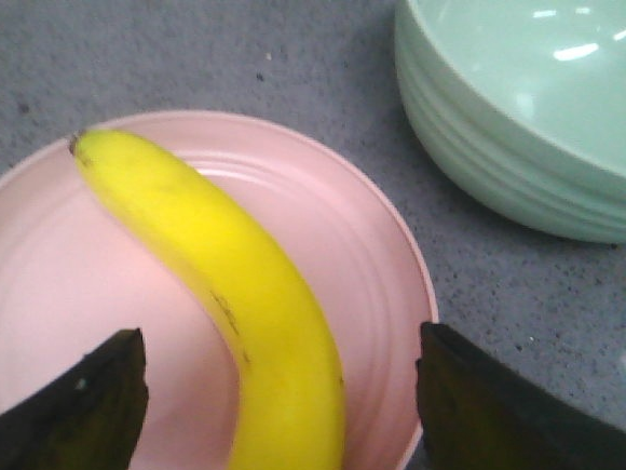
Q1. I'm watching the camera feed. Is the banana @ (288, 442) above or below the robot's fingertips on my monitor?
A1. Below.

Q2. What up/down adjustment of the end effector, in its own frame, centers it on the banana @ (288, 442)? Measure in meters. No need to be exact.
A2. down by 0.04

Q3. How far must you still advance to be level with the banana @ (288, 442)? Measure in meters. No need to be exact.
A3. 0.03

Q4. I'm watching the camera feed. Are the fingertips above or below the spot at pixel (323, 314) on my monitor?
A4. Below.

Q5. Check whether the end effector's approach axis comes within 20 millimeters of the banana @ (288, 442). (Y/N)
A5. N.

